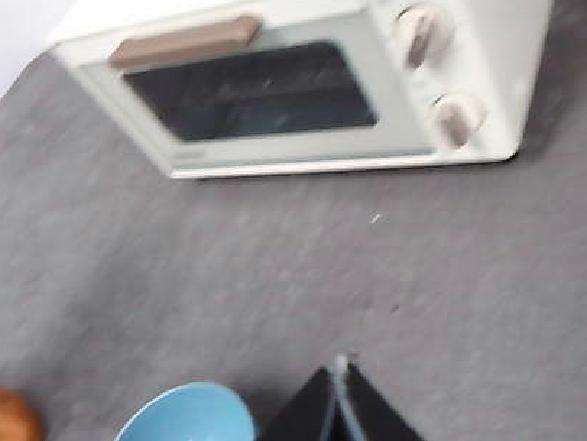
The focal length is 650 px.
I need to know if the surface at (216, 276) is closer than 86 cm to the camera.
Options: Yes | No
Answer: Yes
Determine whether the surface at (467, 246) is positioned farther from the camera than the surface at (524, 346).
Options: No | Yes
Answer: Yes
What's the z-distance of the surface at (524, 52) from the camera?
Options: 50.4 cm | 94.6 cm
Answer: 50.4 cm
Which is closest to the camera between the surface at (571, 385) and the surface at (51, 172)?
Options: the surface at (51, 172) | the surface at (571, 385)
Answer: the surface at (571, 385)
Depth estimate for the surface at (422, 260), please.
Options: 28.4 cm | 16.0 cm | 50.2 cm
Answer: 50.2 cm
